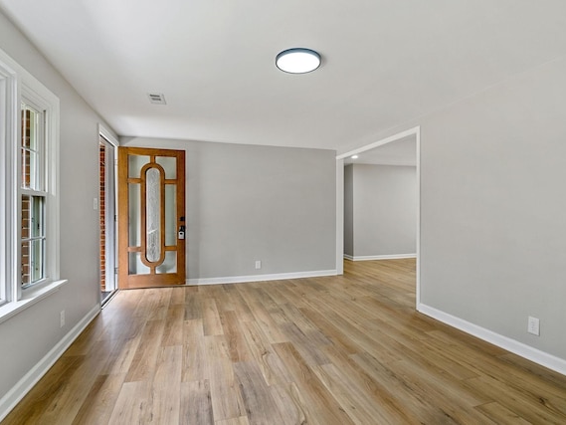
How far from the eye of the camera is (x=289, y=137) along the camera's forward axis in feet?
15.5

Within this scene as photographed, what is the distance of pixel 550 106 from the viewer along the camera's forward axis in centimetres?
230

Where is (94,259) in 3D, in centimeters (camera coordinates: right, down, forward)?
(-214, 53, 340)

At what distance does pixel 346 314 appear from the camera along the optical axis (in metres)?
3.50

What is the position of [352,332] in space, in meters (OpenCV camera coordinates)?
(0.69, 1.20, 2.96)

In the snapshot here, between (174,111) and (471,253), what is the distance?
3.53 m

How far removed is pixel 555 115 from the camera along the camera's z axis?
2268 millimetres

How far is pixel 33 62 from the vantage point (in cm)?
210

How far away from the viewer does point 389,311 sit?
3.59m

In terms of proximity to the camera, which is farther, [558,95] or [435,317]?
[435,317]

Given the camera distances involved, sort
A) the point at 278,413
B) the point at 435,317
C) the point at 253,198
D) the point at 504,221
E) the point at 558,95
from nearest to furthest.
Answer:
the point at 278,413 < the point at 558,95 < the point at 504,221 < the point at 435,317 < the point at 253,198

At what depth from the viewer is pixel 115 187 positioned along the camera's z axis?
4.52m

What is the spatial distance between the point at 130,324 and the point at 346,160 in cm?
540

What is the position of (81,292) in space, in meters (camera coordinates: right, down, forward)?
(-2.02, 0.80, 2.98)

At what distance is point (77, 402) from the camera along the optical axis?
1.87 metres

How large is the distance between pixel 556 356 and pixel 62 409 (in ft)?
11.3

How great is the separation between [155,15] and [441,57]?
78.2 inches

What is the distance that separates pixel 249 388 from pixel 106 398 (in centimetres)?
90

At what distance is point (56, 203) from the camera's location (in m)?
2.42

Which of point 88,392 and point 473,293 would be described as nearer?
point 88,392

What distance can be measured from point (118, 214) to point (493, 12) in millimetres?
4720

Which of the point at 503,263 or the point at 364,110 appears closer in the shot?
the point at 503,263

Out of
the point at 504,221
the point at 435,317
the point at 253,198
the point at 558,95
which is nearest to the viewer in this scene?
the point at 558,95
